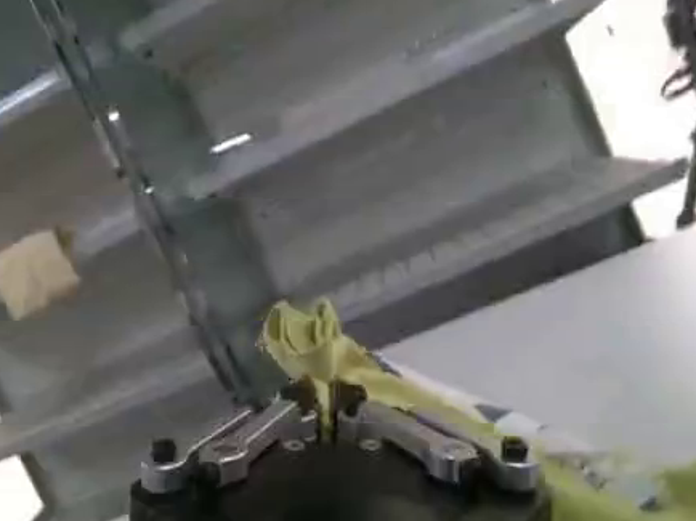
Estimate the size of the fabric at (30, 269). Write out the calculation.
Real size: about 15.5 cm
Opposite edges: (16, 242), (48, 303)
Apparent size = sqrt((48 - 16)^2 + (303 - 242)^2) = 69 px
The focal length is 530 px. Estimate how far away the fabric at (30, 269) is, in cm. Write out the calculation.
Distance = focal length * real size / apparent size = 530 * 15.5 / 69 = 119.1 cm
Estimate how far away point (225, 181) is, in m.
1.106
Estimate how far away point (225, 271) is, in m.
1.193
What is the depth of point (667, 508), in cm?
25.9
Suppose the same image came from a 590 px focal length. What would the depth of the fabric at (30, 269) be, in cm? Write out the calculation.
Distance = focal length * real size / apparent size = 590 * 15.5 / 69 = 132.5 cm
